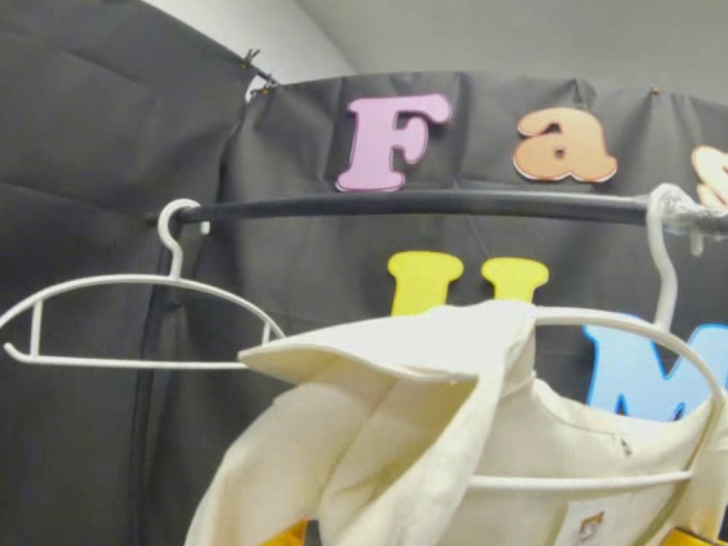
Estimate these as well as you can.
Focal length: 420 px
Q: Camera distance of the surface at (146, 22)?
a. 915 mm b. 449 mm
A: a
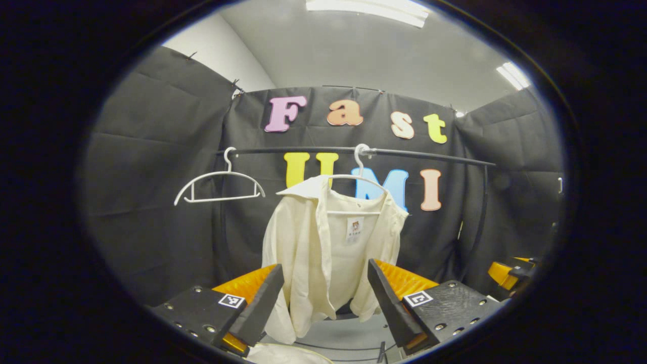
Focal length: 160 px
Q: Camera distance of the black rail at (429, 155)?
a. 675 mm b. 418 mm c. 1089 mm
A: b
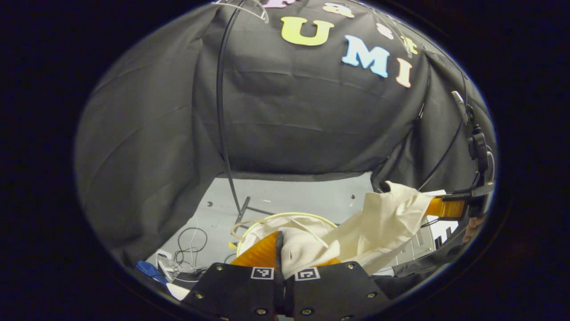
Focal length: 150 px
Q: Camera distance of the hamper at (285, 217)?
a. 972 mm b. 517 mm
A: b
